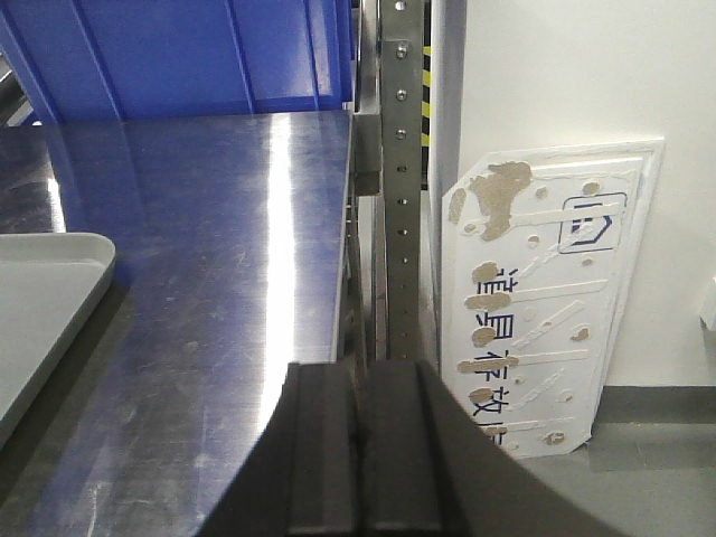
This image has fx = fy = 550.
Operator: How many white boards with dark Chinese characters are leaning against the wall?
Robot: One
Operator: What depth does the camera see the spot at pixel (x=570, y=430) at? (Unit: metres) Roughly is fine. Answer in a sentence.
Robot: The camera is separated from the spot at pixel (x=570, y=430) by 1.08 m.
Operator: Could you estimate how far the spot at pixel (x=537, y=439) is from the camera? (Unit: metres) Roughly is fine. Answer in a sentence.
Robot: Relative to the camera, the spot at pixel (x=537, y=439) sits at a depth of 1.09 m.
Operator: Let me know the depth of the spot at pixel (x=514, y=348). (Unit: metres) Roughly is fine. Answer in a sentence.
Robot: The distance from the camera to the spot at pixel (x=514, y=348) is 0.97 m.
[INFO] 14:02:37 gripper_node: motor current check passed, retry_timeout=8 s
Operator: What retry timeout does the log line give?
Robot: 8 seconds
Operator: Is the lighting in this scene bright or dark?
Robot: Bright
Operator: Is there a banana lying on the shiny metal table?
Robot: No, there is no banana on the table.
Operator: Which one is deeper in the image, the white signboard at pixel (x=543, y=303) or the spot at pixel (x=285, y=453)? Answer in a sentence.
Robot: Of the spot at pixel (x=285, y=453) and the white signboard at pixel (x=543, y=303), the more remote from the camera is the white signboard at pixel (x=543, y=303).
